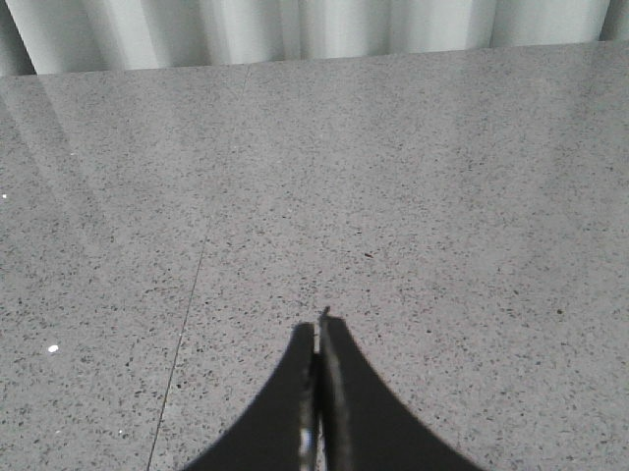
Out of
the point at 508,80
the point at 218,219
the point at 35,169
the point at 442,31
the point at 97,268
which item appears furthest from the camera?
the point at 442,31

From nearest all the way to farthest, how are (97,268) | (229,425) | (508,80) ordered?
(229,425) → (97,268) → (508,80)

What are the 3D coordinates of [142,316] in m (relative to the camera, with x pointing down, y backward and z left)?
(0.061, -0.319, 0.111)

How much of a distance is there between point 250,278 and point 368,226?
10.0 cm

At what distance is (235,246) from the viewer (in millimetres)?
364

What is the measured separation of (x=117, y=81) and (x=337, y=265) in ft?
1.365

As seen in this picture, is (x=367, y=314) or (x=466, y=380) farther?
(x=367, y=314)

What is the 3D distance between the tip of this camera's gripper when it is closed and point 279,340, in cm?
18.8

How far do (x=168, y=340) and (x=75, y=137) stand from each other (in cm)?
29.9

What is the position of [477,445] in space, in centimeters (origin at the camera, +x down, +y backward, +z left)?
(11.1, -24.4, -8.3)

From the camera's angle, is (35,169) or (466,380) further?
(35,169)

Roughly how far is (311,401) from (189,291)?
265mm

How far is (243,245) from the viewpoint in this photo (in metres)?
0.364

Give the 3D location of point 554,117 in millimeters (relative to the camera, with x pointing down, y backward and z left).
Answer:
(-105, -478, -238)

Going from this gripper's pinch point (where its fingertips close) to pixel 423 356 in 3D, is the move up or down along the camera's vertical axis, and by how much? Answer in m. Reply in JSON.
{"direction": "down", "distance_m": 0.046}

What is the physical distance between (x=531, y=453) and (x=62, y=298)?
0.301m

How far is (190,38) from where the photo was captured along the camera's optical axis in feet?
2.075

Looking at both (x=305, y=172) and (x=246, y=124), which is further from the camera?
(x=246, y=124)

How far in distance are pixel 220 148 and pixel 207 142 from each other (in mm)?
19

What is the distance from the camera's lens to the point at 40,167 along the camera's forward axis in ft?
1.524

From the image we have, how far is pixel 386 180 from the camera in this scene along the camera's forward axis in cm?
41.7

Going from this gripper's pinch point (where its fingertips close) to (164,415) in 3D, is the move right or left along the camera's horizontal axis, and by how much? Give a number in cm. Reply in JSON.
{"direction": "left", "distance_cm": 8.3}

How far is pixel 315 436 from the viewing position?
0.258ft

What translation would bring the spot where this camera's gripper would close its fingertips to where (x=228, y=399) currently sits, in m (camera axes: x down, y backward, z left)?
(0.066, -0.155, 0.049)

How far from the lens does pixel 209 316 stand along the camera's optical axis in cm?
31.5

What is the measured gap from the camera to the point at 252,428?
72 millimetres

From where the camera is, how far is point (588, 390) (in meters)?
0.263
